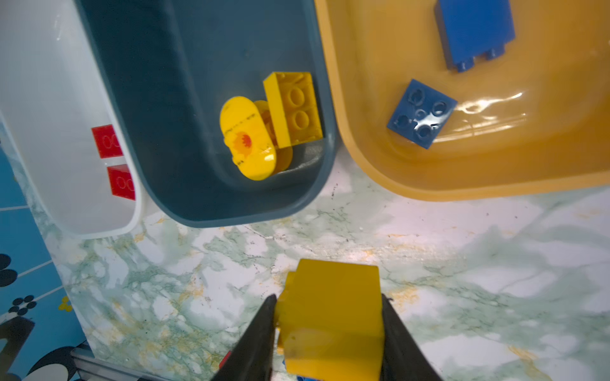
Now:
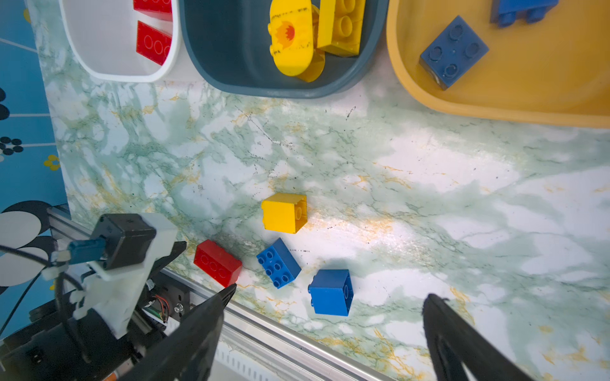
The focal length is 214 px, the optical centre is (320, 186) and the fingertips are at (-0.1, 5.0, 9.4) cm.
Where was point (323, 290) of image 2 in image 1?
out of view
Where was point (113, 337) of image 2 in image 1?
out of view
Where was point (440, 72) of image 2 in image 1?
[414, 137]
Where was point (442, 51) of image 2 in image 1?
[408, 118]
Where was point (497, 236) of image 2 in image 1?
[542, 279]
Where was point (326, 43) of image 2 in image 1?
[286, 145]
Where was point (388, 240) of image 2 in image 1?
[418, 310]
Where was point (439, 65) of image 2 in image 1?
[409, 131]
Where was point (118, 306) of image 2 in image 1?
out of view
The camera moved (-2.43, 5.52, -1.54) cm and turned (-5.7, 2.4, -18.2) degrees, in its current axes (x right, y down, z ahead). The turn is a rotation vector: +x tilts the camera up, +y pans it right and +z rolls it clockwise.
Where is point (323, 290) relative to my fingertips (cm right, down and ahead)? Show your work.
In image 1: out of view, so can't triangulate
Depth by eye ≈ 22.8 cm
Right of the camera ≈ 0.3 cm
Down from the camera ≈ 10.5 cm
From the fingertips = (right, down, depth) - fingertips = (0.3, 10.5, 22.8) - (-0.1, 5.0, 9.4) = (0.4, 5.5, 13.4) cm
Is that point where the fingertips would close? no
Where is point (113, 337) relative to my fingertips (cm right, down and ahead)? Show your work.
In image 1: out of view, so can't triangulate
Depth by eye ≈ 18.3 cm
Right of the camera ≈ -17.8 cm
Down from the camera ≈ 12.1 cm
From the fingertips = (right, down, depth) - fingertips = (-17.8, 12.1, 18.3) - (-0.1, 5.0, 9.4) = (-17.7, 7.1, 8.9) cm
Is that point where the fingertips would close? no
